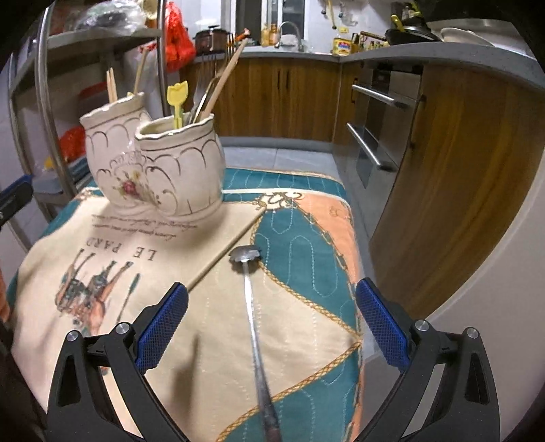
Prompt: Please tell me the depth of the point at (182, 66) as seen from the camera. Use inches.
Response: 40.0 in or so.

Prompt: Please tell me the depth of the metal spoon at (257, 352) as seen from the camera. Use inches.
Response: 4.5 in or so.

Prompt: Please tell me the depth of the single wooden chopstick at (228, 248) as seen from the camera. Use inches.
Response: 7.2 in or so.

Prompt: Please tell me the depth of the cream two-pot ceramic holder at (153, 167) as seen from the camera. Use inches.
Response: 6.1 in or so.

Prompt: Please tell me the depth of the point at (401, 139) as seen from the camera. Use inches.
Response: 18.8 in or so.

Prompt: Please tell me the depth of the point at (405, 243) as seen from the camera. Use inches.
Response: 17.9 in or so.

